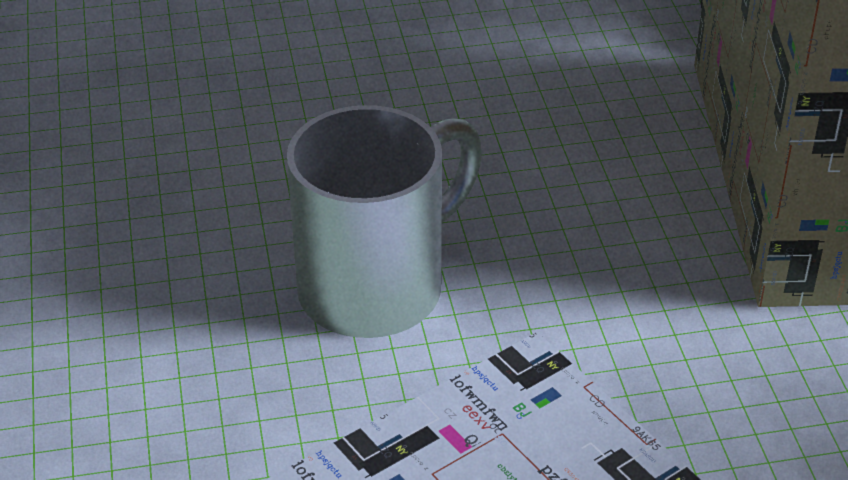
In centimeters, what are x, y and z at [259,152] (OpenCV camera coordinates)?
(-8.5, -4.5, 83.9)

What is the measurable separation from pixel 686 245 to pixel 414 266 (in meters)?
0.15

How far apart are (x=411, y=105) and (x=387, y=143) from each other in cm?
12.8

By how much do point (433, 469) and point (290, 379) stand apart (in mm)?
82

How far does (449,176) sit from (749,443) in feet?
0.72

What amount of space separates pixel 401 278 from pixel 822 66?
203 mm

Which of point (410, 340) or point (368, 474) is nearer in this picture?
point (368, 474)

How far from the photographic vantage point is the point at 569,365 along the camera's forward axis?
72.5 centimetres

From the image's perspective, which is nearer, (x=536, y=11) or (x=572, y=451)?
(x=572, y=451)

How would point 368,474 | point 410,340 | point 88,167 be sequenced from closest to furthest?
point 368,474 → point 410,340 → point 88,167

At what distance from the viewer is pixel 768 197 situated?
28.56 inches

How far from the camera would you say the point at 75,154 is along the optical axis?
32.98 inches

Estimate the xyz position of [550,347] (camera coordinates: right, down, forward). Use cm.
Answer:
(5.7, 4.9, 73.3)

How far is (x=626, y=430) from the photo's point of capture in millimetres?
696

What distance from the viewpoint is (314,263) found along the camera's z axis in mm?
719

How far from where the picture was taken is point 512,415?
2.304 feet

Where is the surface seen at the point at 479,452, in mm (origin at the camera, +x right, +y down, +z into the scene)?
(24, 90, 687)

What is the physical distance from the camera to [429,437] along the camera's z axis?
0.69m

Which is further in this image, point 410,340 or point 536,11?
point 536,11

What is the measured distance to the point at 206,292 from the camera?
761mm

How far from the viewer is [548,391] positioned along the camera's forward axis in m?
0.71

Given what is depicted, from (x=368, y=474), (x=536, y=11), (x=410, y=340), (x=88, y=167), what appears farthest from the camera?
(x=536, y=11)
